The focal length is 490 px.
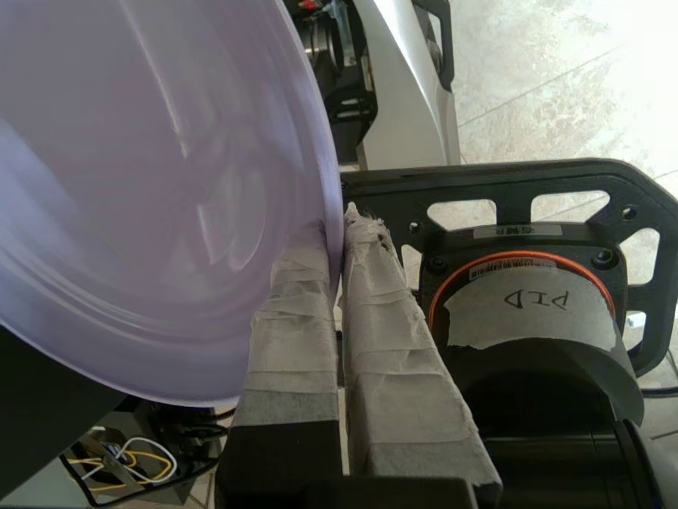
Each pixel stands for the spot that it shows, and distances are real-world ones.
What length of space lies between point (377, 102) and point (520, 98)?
346 millimetres

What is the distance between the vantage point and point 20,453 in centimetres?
26.0

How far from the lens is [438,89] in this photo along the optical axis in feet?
2.75

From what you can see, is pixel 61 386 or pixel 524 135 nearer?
pixel 61 386

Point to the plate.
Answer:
[72,172]

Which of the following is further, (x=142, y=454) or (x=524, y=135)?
(x=524, y=135)

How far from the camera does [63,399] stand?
276 mm

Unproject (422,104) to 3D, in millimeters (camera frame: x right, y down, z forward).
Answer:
(135, -250, 831)

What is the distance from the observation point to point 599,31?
3.055 feet

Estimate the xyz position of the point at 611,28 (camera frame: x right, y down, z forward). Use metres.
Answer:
(0.489, -0.409, 0.925)

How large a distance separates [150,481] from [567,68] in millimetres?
999

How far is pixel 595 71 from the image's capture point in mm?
975

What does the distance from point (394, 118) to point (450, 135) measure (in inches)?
4.24

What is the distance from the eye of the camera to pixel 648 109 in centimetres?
100.7

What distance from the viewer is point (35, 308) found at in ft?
0.68

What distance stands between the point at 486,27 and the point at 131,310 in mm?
945

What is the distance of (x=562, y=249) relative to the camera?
0.785 feet

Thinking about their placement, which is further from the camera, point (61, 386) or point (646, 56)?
point (646, 56)
